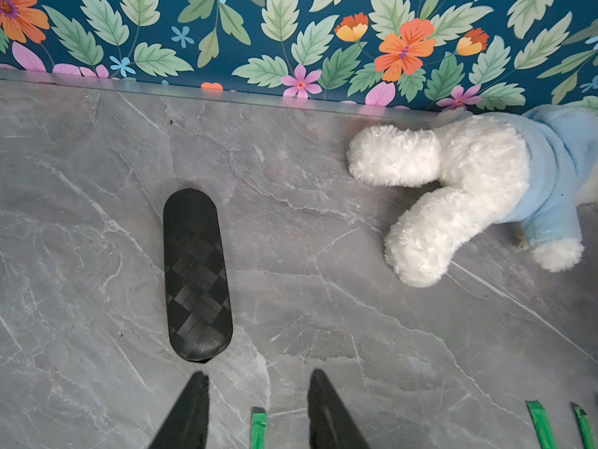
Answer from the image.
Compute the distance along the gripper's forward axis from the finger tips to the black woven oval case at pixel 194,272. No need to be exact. 177 millimetres in the pointing direction.
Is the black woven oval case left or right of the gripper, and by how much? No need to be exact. Should be 66 millimetres to the left.
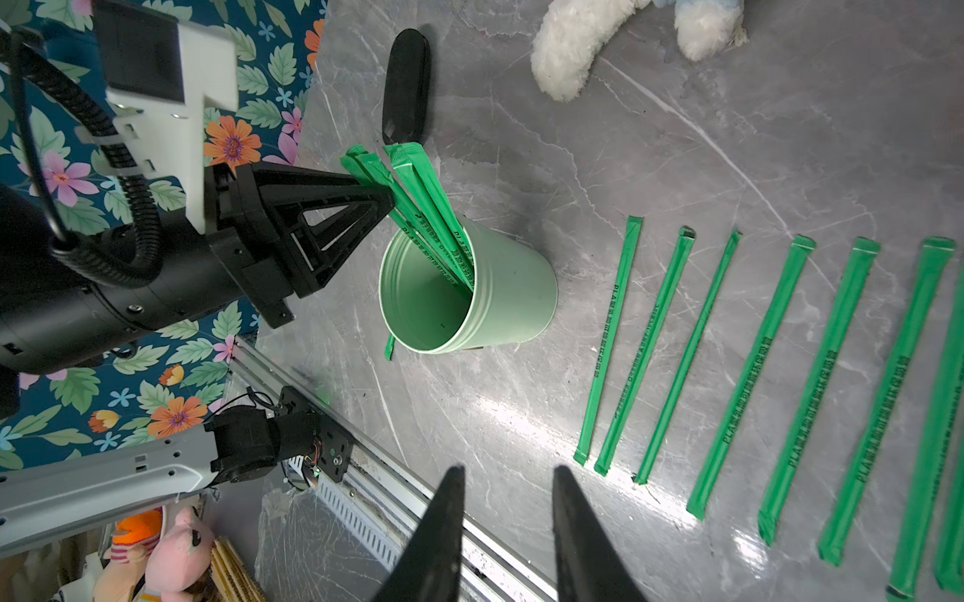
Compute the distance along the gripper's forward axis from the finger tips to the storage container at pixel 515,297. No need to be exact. 196 millimetres in the pointing direction.
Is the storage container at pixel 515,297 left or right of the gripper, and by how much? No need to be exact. Should be 14 millimetres to the right.
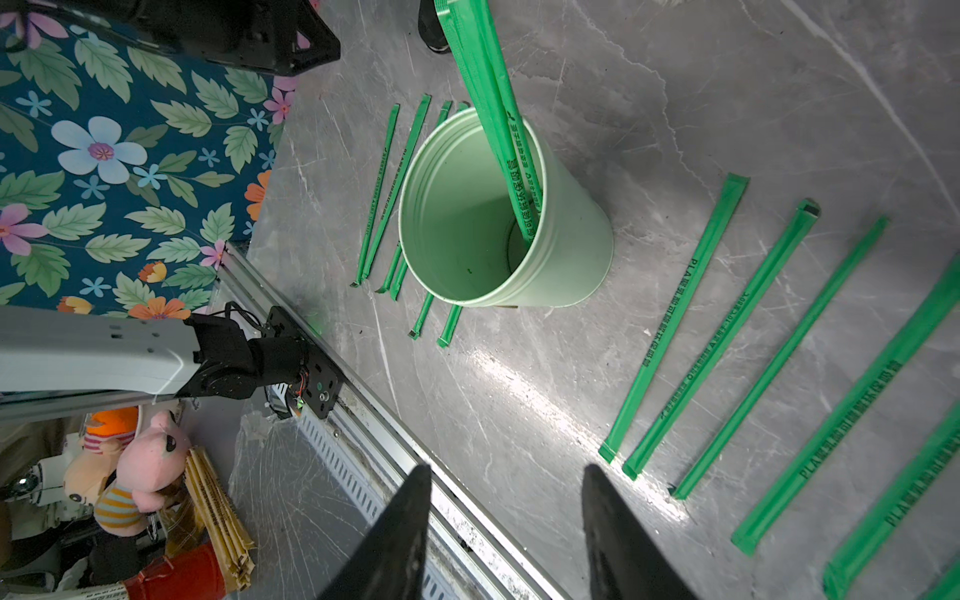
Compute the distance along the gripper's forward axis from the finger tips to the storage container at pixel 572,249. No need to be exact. 136 millimetres in the pointing direction.
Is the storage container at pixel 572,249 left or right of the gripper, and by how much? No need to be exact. Should be 46 millimetres to the right.
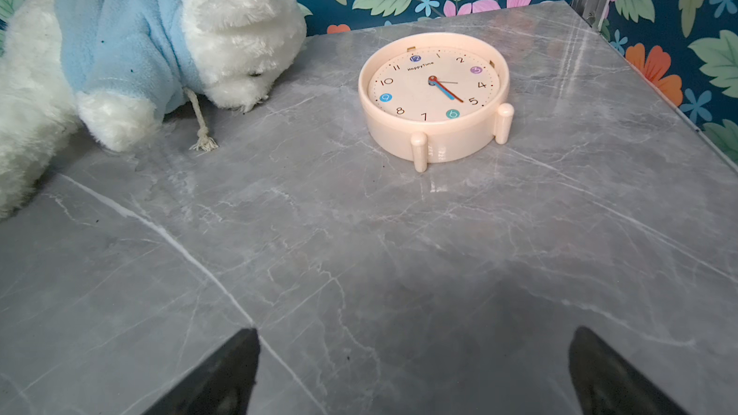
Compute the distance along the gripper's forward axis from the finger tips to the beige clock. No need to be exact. 182 millimetres in the pointing direction.
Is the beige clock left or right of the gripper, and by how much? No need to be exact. Should be 21 millimetres to the right.
